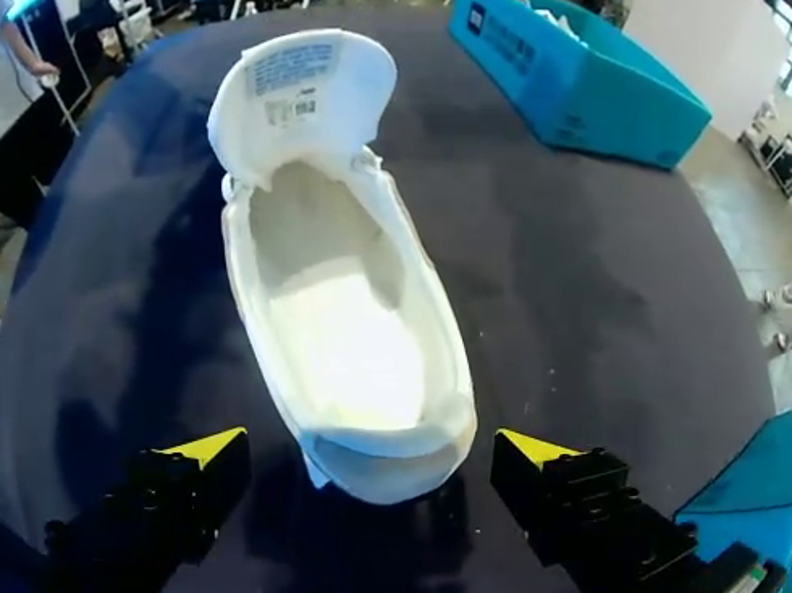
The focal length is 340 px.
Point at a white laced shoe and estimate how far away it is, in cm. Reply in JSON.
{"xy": [343, 320], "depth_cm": 21.3}
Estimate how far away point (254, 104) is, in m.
0.106
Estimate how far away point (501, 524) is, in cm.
17.7
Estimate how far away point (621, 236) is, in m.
0.281
